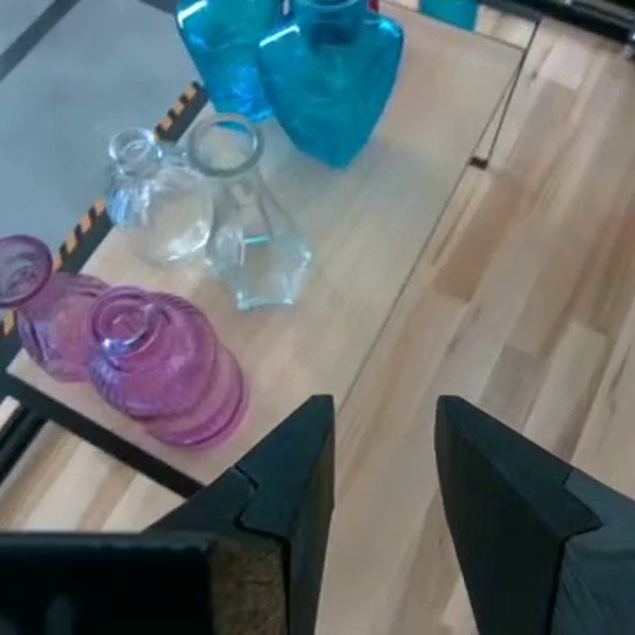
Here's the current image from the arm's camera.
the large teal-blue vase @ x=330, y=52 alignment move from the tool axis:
left 1.7cm, up 9.0cm
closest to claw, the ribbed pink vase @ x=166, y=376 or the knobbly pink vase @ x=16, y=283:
the ribbed pink vase
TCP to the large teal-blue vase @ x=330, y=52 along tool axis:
26.2cm
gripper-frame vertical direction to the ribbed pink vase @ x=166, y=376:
down
